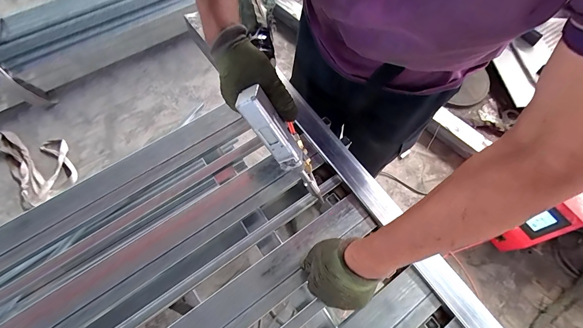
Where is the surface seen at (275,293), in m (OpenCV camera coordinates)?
(-0.028, 0.224, 0.495)

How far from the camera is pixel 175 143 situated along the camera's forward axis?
0.578m

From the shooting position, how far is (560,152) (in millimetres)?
246

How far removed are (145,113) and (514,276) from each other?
6.457ft

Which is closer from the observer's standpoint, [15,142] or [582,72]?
[582,72]

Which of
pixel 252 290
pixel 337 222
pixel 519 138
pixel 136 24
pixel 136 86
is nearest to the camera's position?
pixel 519 138

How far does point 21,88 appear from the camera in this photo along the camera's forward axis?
1.319 m

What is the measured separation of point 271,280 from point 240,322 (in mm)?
82

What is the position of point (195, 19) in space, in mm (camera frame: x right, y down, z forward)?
(-243, -365, 726)

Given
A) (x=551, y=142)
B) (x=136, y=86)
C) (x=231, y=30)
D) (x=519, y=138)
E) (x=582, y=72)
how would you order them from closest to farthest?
(x=582, y=72), (x=551, y=142), (x=519, y=138), (x=231, y=30), (x=136, y=86)

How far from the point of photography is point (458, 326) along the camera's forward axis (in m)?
0.493

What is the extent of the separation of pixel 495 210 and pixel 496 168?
4.5 centimetres

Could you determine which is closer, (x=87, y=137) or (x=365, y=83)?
(x=365, y=83)

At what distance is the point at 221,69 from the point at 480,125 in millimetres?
1661

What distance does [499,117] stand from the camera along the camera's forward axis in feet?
5.240

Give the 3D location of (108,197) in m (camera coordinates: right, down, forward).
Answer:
(-0.344, 0.064, 0.540)

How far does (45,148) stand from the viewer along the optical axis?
52.90 inches

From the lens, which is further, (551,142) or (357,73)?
(357,73)

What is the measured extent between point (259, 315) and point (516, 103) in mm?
1720

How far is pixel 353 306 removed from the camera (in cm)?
43.2

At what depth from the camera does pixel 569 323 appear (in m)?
1.258

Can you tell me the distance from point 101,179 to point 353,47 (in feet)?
1.687

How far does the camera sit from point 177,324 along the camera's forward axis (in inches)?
18.52
